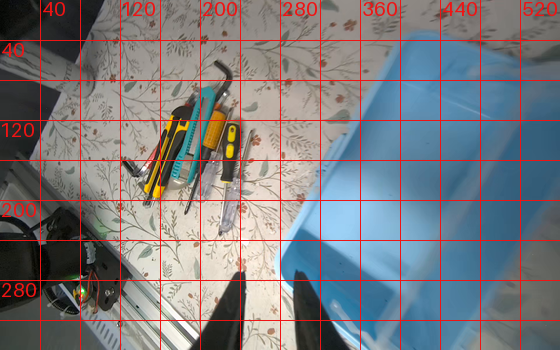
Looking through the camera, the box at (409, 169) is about 235 mm away.
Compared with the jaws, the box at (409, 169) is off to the right.
